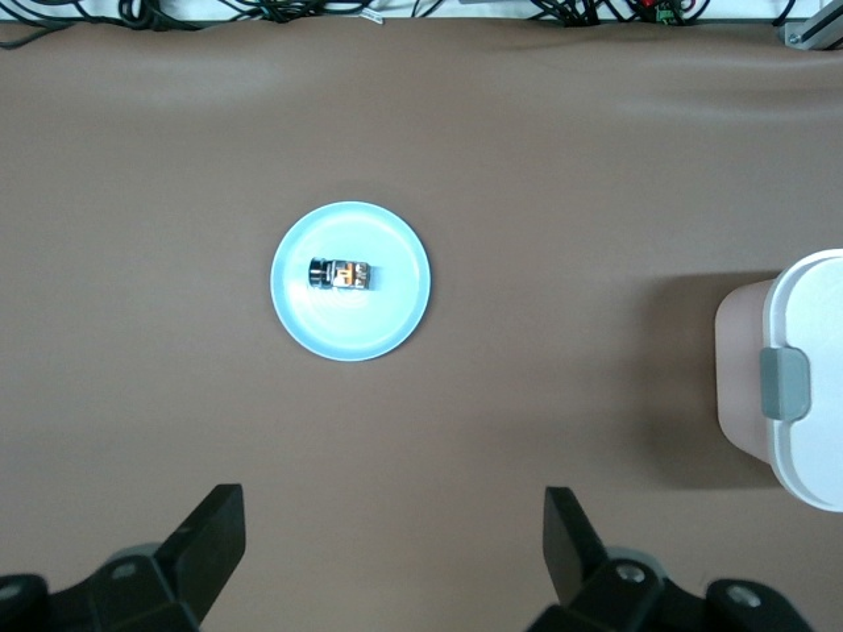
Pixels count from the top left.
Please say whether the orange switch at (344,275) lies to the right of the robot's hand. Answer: No
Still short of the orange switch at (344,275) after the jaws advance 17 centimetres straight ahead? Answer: Yes
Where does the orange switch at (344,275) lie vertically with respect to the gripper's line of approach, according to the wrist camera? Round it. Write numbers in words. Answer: Eight centimetres up
